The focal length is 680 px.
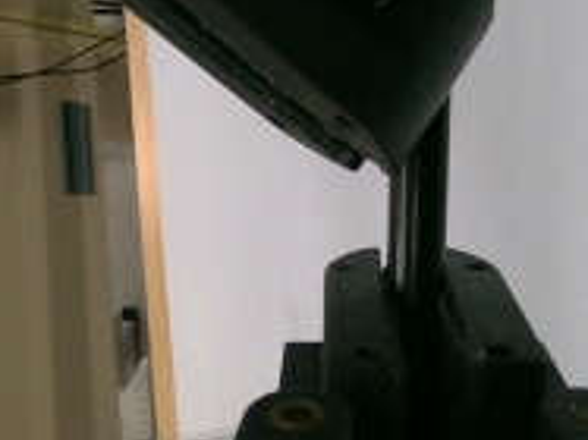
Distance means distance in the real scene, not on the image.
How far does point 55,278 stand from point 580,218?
1.396 meters

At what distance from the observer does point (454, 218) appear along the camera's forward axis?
24.2 cm

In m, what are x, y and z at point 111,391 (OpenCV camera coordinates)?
(-0.388, 0.369, 1.462)

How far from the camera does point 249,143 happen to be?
373mm

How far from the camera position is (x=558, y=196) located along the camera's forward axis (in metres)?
0.205

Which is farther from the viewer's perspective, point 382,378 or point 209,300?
point 209,300

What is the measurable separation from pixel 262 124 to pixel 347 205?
0.290ft

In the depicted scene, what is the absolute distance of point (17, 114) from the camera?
1500mm

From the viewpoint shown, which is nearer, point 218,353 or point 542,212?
point 542,212

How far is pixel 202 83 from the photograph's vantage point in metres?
0.426

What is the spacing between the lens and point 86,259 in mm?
1506

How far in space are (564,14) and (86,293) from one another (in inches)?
55.25

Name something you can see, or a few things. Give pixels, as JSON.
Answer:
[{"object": "pen", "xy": [422, 205]}]

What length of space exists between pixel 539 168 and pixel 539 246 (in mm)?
25

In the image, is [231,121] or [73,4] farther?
[73,4]

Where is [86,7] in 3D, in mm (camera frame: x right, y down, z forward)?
(-479, -491, 1651)

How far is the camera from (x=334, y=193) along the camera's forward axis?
1.003 feet

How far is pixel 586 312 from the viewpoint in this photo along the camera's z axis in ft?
0.637
